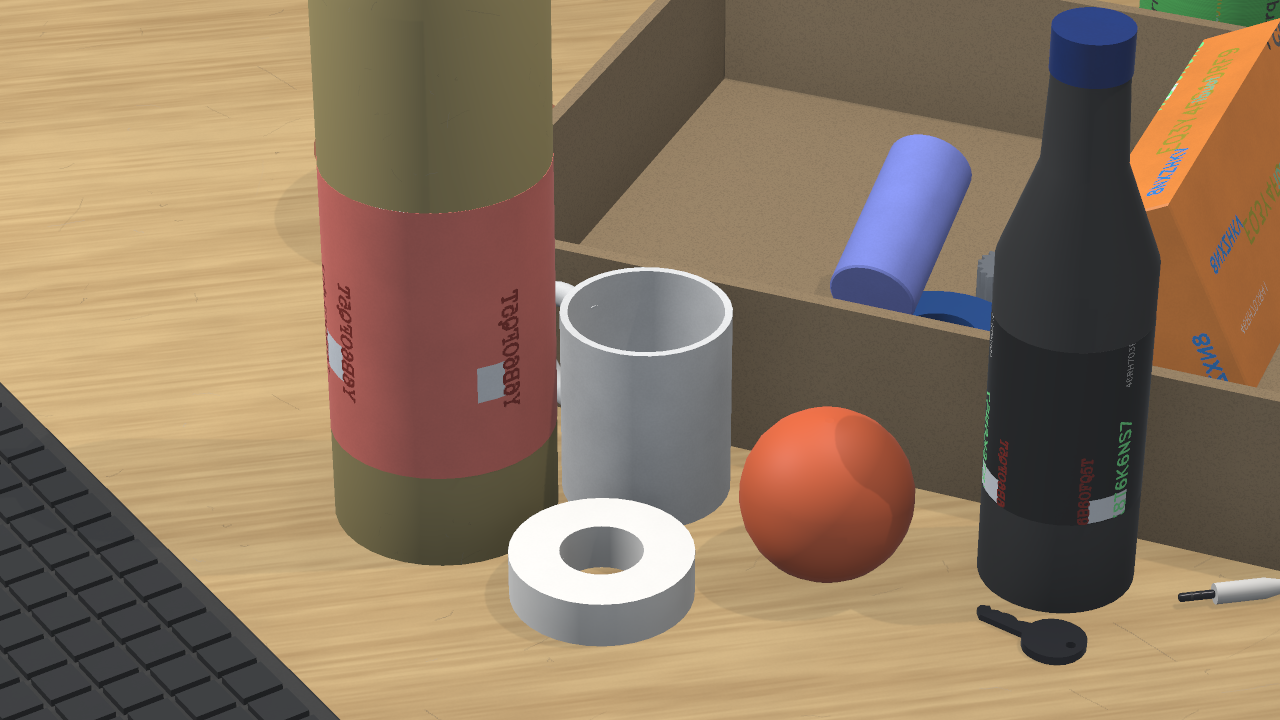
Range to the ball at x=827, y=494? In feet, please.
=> Looks like 4ft.
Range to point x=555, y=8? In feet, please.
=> Looks like 6ft.
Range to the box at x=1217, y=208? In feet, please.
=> Looks like 5ft.
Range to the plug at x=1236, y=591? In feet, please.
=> Looks like 4ft.
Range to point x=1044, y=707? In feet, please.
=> Looks like 4ft.
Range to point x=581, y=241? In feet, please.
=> Looks like 5ft.
